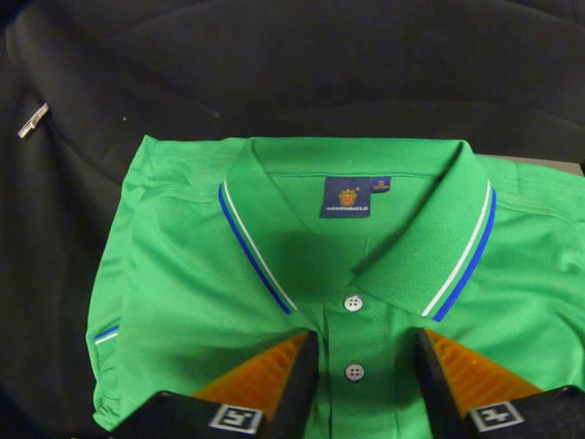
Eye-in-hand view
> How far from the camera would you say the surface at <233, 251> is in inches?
7.9
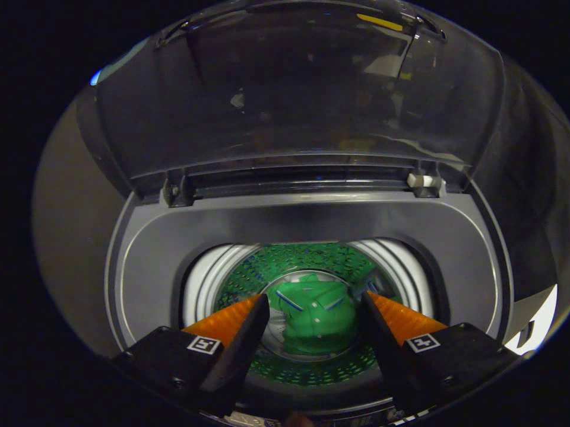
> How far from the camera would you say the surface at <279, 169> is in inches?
6.4
